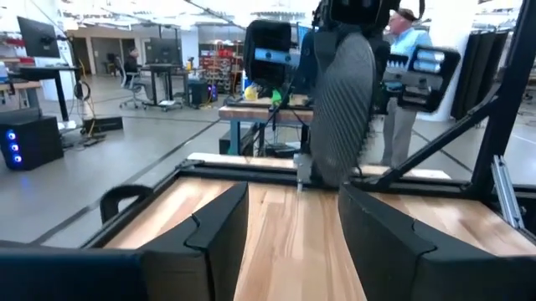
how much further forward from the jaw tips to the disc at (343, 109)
Moving straight along its axis, the tool tip reaches the level of the disc at (343, 109) after 31 millimetres.
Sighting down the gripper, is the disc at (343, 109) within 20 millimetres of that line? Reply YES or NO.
NO
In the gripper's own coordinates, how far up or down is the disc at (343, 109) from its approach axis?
The up/down offset of the disc at (343, 109) from the tool axis, in gripper coordinates, is 31 millimetres up.
